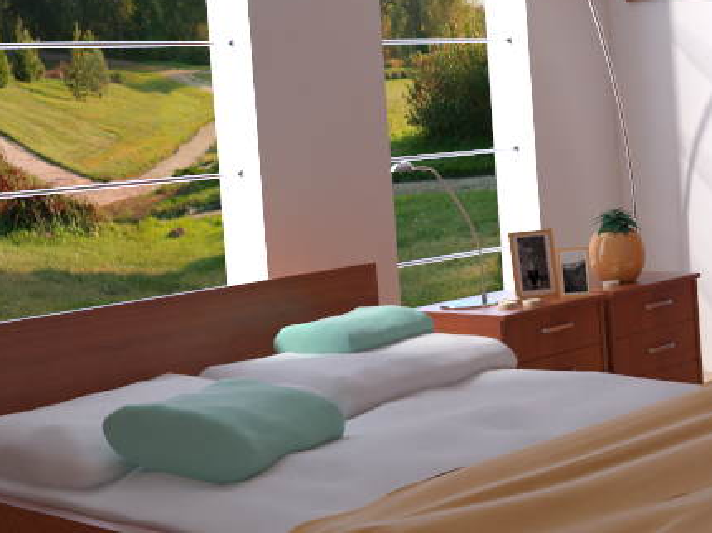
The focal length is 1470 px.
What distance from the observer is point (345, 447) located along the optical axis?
9.57 ft

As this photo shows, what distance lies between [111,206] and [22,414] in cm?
309

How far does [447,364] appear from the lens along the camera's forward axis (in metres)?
3.55

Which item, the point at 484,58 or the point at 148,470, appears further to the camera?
the point at 484,58

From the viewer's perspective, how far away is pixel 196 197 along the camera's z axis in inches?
253

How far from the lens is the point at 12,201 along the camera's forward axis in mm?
5990

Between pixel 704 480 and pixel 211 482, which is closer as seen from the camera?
pixel 704 480

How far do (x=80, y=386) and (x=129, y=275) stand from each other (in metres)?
2.77

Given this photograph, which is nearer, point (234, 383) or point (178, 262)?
point (234, 383)

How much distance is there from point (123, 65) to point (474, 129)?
1700 mm

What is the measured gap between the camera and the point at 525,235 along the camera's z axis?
13.6ft

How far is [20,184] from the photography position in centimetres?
601

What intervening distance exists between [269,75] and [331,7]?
12.7 inches

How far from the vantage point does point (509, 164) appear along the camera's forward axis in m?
5.09

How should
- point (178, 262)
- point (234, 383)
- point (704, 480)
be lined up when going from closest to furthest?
point (704, 480)
point (234, 383)
point (178, 262)

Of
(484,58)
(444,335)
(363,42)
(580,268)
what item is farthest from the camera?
(484,58)

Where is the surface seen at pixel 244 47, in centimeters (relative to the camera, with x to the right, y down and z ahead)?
(-32, -62, 419)

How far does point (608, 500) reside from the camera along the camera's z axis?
2332 millimetres

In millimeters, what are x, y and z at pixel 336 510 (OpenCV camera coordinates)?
(-29, 405, 2496)

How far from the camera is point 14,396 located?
3.43 metres

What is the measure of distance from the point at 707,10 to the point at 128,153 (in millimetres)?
2563

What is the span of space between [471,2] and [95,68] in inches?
71.9

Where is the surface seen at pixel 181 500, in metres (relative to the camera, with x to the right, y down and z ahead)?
(-0.30, 0.41, 2.66)
